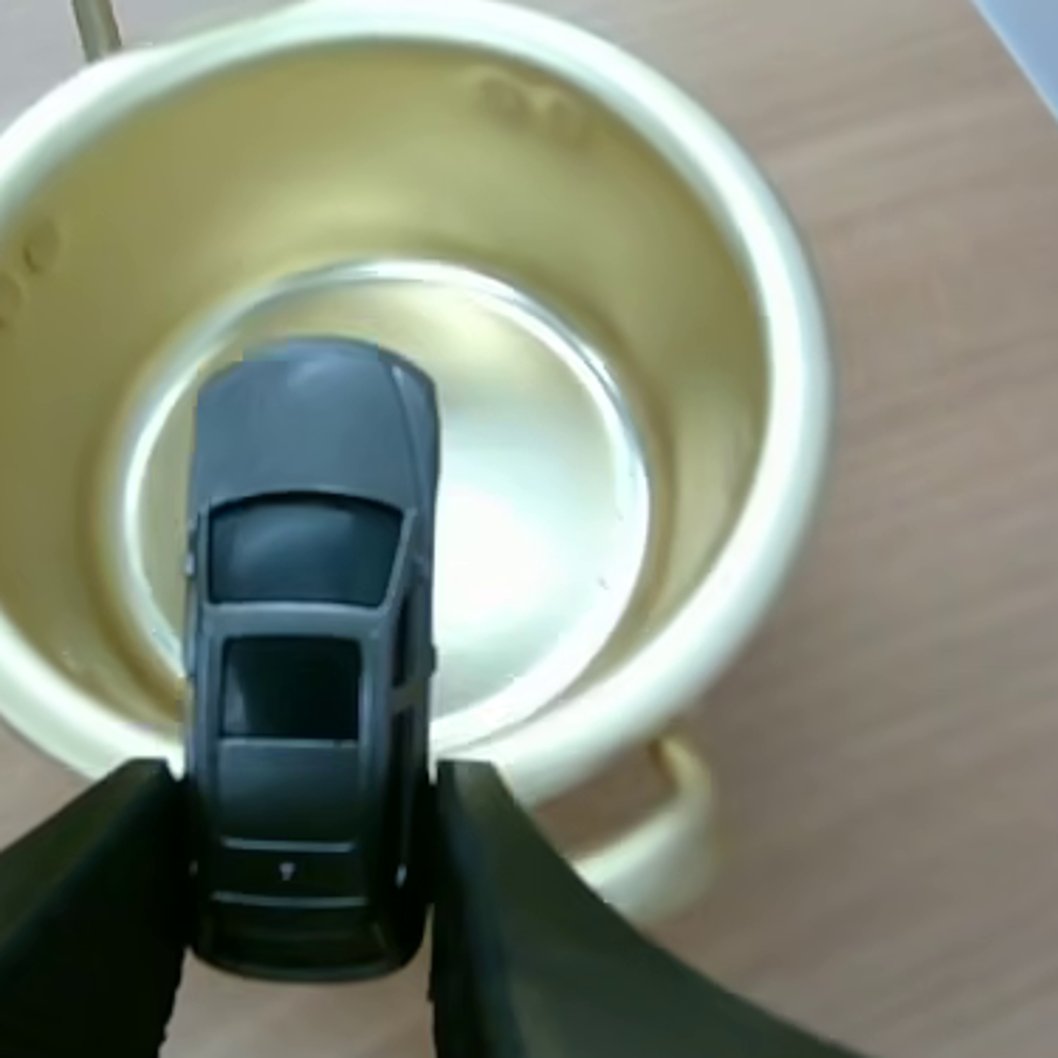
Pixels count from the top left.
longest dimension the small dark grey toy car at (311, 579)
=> 6.6 cm
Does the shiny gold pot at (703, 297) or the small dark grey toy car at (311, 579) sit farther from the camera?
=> The shiny gold pot
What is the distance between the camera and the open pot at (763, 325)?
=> 18.7 cm
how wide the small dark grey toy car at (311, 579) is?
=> 2.4 cm
